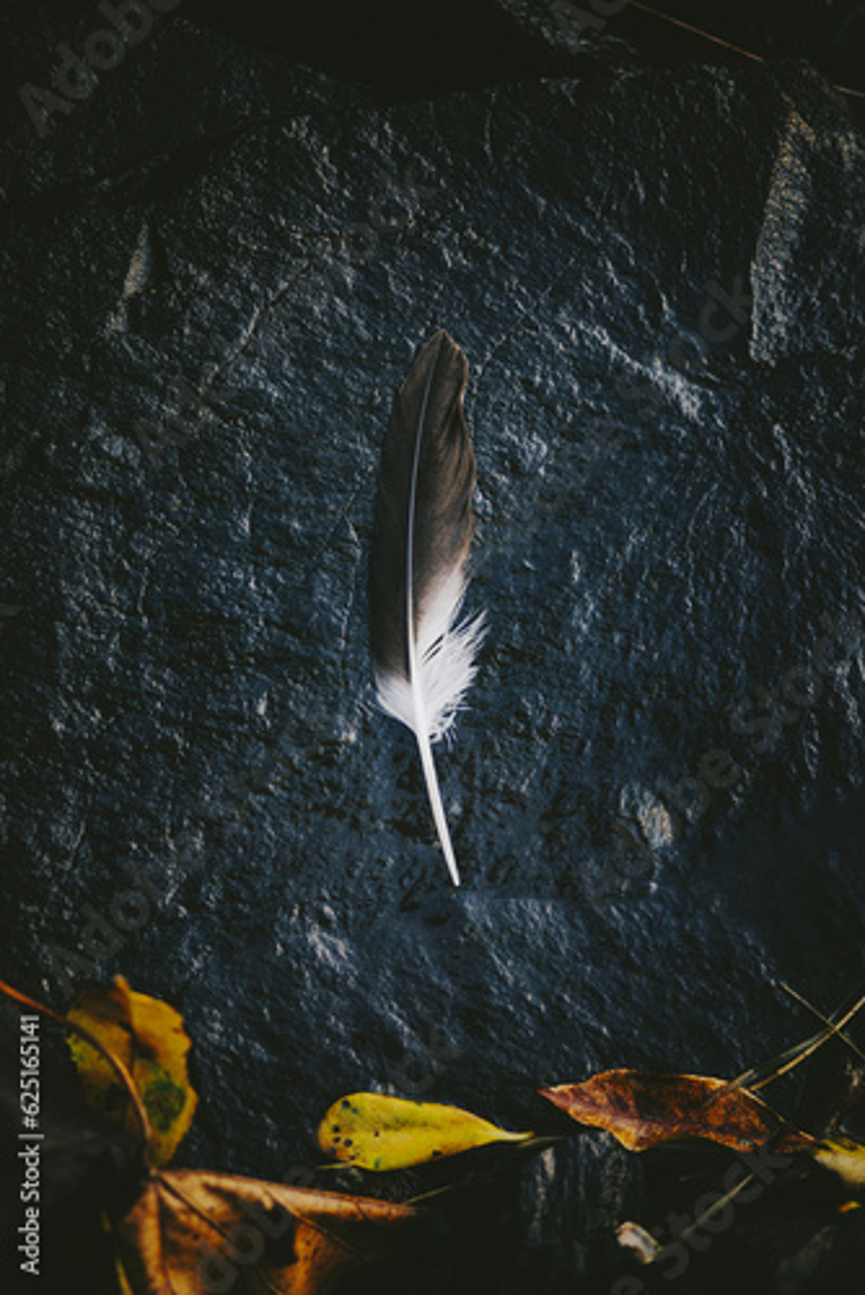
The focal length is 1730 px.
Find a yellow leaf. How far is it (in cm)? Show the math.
Pixel: (402, 1130)
Edge pixels: (319, 1130), (532, 1135)
Apparent span = √((532 − 319)² + (1135 − 1130)²) = 213 px
Real span ≈ 4.8 cm
Depth = focal length × real span / apparent span = 1730 × 4.8 / 213 = 39.0 cm
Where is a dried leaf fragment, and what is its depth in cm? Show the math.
Pixel: (674, 1109)
Edge pixels: (542, 1091), (811, 1140)
Apparent span = √((811 − 542)² + (1140 − 1091)²) = 273 px
Real span ≈ 6.3 cm
Depth = focal length × real span / apparent span = 1730 × 6.3 / 273 = 39.9 cm
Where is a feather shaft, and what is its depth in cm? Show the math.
Pixel: (423, 560)
Edge pixels: (438, 332), (454, 881)
Apparent span = √((454 − 438)² + (881 − 332)²) = 549 px
Real span ≈ 13.5 cm
Depth = focal length × real span / apparent span = 1730 × 13.5 / 549 = 42.5 cm
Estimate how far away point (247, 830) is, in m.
0.411
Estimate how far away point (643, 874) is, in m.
0.420
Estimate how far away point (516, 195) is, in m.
0.446
